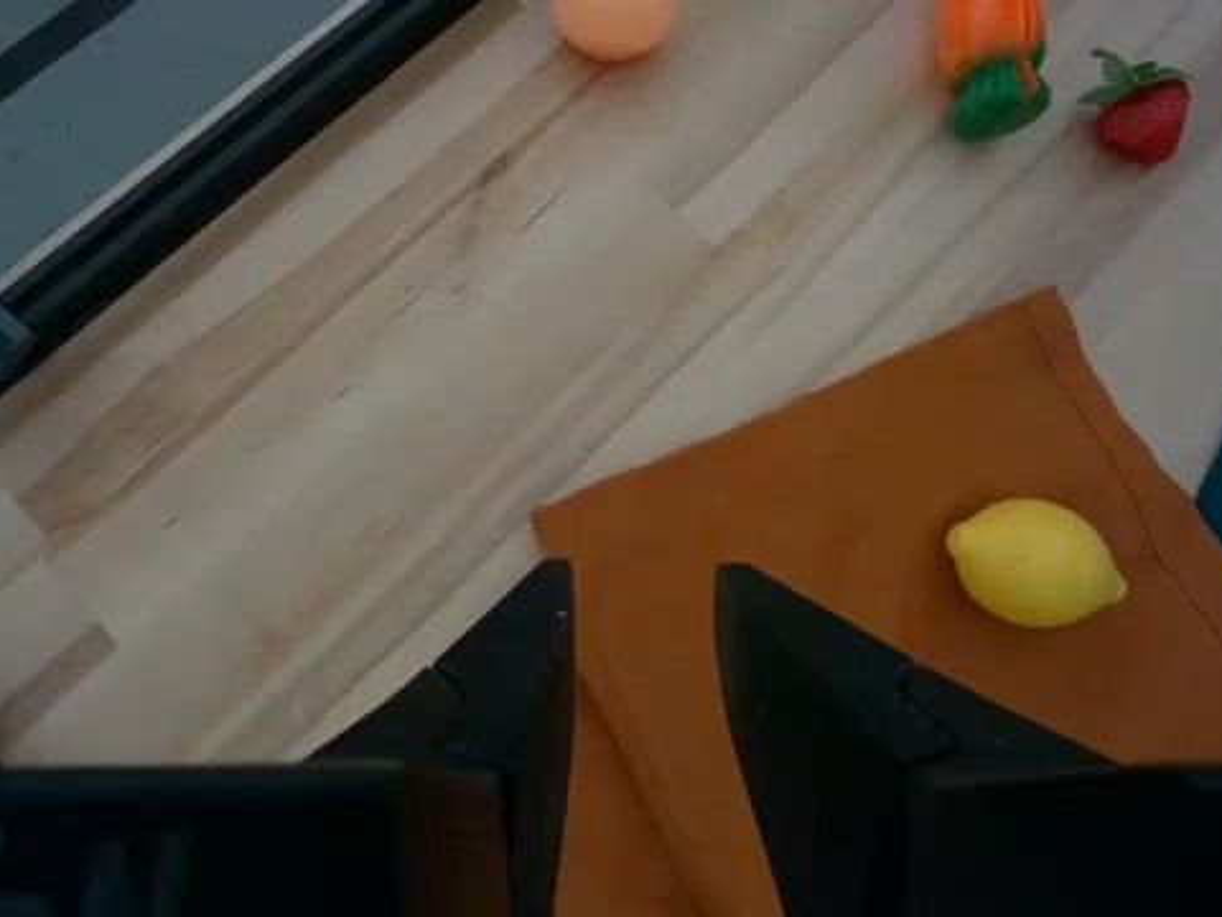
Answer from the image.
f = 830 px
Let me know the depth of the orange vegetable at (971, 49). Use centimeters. Around 33.2 centimeters.
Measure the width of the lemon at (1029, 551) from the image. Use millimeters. Around 47 millimeters.
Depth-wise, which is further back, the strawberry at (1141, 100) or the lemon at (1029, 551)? The strawberry.
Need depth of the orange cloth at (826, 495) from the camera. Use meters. Around 0.308 meters.
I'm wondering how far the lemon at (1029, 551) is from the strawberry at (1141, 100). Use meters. Around 0.201 meters.
